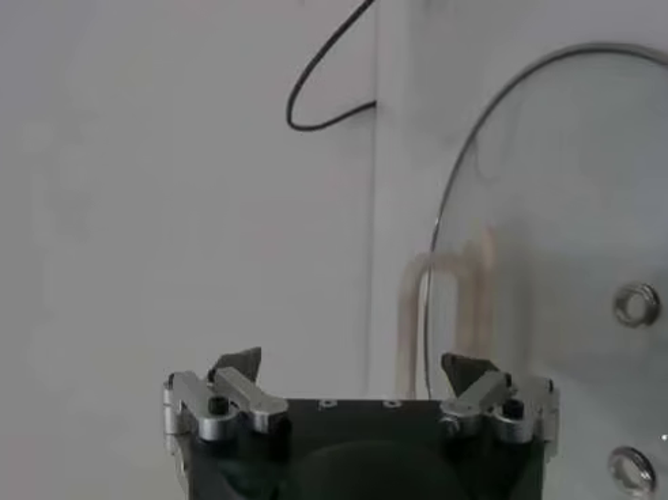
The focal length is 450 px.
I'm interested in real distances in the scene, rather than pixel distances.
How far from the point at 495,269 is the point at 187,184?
1.404 feet

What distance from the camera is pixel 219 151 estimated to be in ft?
1.933

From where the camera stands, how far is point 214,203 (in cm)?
57.9

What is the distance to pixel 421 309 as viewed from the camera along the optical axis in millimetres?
408

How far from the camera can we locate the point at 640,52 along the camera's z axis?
0.168 meters

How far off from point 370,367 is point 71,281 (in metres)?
0.386

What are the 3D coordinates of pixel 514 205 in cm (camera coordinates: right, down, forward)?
(10.1, -2.5, 25.3)

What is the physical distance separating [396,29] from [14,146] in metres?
0.480

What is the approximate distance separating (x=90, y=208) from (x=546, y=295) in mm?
524

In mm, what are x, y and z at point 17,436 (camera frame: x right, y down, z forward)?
(-361, 213, 497)

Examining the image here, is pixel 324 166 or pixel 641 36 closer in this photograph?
pixel 641 36

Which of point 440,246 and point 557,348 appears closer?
point 557,348

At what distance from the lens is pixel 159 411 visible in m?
0.535

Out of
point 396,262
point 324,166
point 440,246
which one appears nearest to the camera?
point 440,246

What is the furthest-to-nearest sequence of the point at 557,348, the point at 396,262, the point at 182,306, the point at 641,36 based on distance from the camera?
the point at 182,306 → the point at 396,262 → the point at 557,348 → the point at 641,36

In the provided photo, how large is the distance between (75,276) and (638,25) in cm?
57.1

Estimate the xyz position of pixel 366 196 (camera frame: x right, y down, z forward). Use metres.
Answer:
(0.045, -0.074, 0.626)

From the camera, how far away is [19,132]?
21.26 inches

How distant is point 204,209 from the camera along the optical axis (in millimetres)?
576

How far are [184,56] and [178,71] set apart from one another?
0.89 inches

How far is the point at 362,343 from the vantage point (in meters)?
0.600

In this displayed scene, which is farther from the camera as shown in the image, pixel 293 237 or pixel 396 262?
pixel 293 237

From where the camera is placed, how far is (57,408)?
51.0cm
